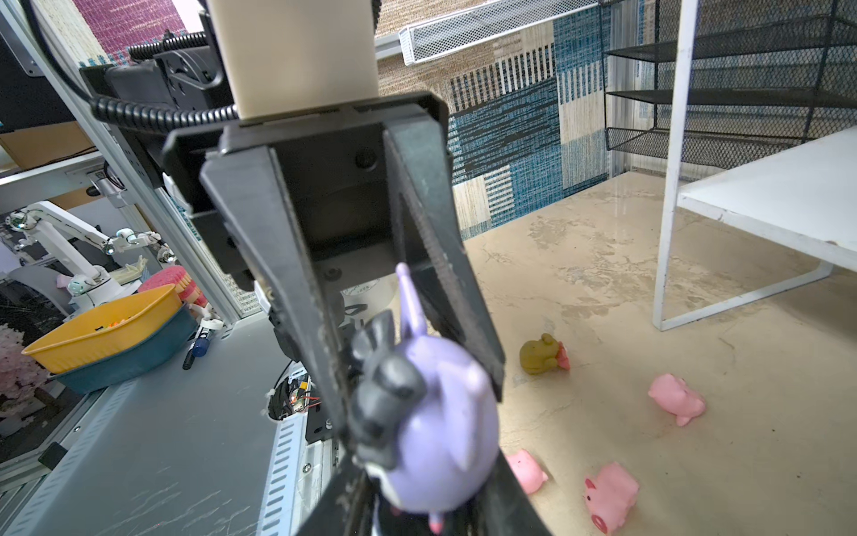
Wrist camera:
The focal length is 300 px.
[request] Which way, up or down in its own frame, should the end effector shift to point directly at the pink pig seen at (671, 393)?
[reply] down
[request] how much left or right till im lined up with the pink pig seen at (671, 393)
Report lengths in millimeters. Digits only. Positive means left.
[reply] -220
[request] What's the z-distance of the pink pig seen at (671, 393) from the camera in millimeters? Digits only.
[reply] 265
